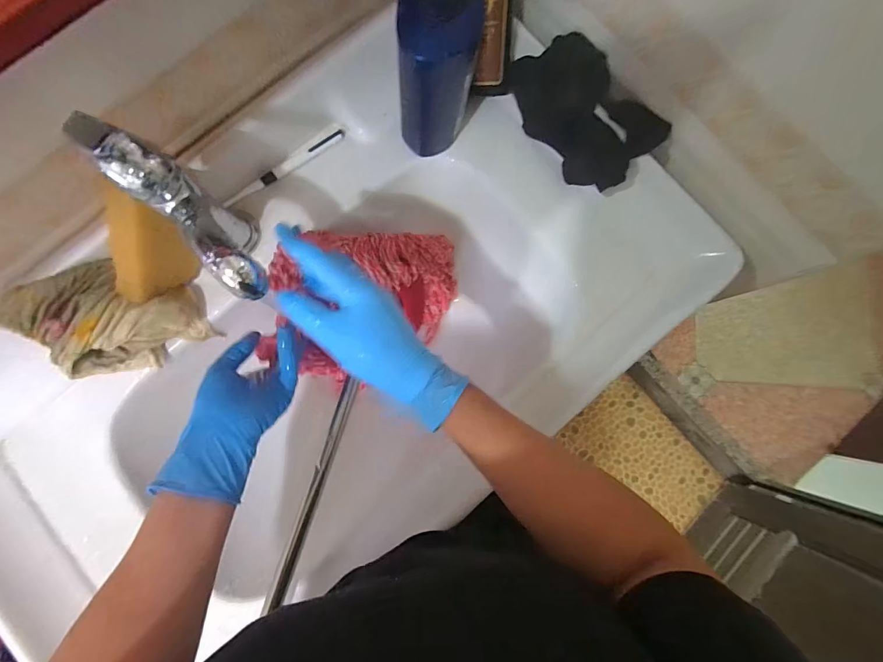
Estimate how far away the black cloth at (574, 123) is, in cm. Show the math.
Endpoints: (514, 60), (625, 180)
Real span ≈ 18.8 cm
Span in pixels = √((625 - 514)² + (180 - 60)²) = 163 px
Focal length ≈ 410 px
Depth = focal length × real span / span in pixels = 410 × 18.8 / 163 = 47.3 cm
